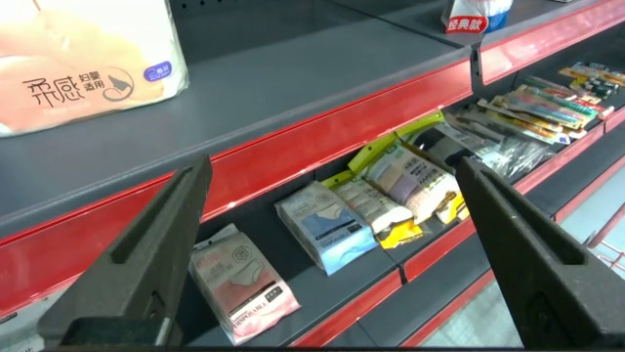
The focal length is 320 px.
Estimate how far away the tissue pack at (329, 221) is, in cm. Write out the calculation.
Actual size ≈ 12.6 cm
Endpoints: (301, 244), (348, 207)
Size in the image = √((348 − 301)² + (244 − 207)²) = 60 px
Distance from the camera = focal length × actual size / size in the image = 320 × 12.6 / 60 = 67.2 cm
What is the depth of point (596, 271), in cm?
7.6
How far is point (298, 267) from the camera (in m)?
0.621
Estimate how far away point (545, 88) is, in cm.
107.2
